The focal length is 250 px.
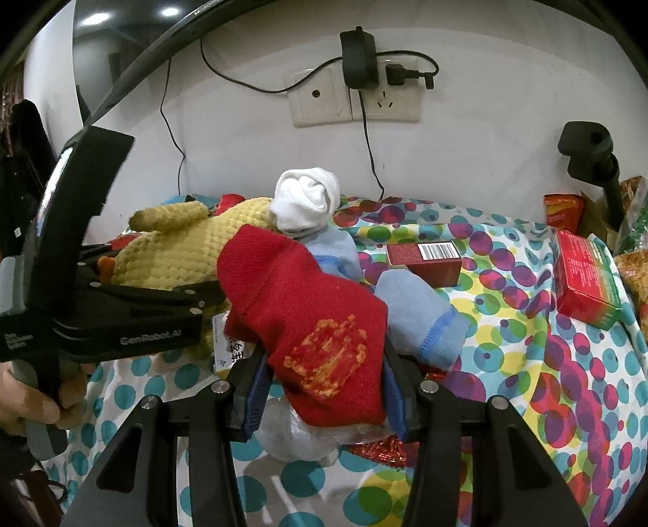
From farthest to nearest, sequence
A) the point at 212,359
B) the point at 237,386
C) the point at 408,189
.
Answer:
the point at 408,189, the point at 212,359, the point at 237,386

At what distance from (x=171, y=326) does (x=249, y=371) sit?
0.183ft

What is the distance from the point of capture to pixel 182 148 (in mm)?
383

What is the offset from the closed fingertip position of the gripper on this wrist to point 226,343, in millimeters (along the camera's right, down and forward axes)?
(-63, 7, 18)

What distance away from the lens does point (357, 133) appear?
28.2 centimetres

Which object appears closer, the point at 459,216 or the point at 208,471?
the point at 208,471

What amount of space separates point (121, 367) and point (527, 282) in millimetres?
389

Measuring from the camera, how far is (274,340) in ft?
0.302

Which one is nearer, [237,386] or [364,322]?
[237,386]

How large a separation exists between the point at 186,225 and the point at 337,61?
0.850ft

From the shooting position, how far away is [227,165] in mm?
380

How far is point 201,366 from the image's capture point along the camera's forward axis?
170mm

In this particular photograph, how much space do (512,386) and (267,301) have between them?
15.6 cm

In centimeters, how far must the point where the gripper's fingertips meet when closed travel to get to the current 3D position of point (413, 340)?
4.9

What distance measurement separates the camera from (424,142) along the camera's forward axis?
25.9 centimetres

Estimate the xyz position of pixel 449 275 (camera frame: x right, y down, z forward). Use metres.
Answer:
(0.103, 0.000, 0.187)

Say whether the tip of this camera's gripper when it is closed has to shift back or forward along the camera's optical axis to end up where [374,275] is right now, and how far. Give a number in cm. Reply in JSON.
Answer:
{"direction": "forward", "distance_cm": 9.2}

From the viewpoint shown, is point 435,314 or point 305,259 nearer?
point 305,259

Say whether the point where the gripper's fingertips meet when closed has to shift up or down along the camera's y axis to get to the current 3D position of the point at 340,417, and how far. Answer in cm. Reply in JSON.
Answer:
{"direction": "down", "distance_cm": 1.7}

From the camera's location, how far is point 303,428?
96 mm

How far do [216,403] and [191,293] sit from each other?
95 millimetres

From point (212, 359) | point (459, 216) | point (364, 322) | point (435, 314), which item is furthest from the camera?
point (459, 216)

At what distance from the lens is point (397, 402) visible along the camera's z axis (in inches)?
2.77

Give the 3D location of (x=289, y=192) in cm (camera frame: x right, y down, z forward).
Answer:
(-2.5, -6.1, 17.6)

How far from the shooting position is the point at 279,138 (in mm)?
321

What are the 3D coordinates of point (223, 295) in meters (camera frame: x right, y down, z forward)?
(-0.073, 0.015, 0.171)

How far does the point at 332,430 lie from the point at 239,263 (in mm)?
83
